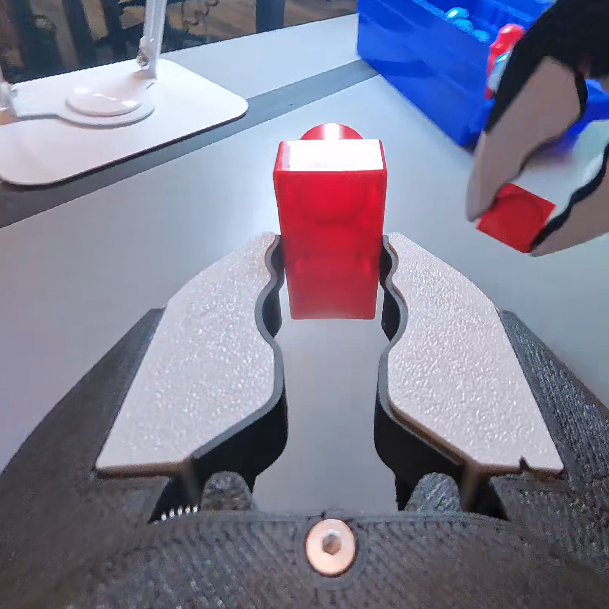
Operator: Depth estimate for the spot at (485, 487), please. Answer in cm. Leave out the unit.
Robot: 6.3
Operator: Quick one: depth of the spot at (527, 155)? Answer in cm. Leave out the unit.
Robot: 18.3
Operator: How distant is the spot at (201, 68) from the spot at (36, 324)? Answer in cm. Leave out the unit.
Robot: 37.3
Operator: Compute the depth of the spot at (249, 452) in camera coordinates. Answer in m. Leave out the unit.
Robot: 0.074
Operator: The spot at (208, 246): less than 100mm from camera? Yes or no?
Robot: no
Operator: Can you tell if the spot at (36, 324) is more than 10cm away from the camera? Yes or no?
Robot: yes
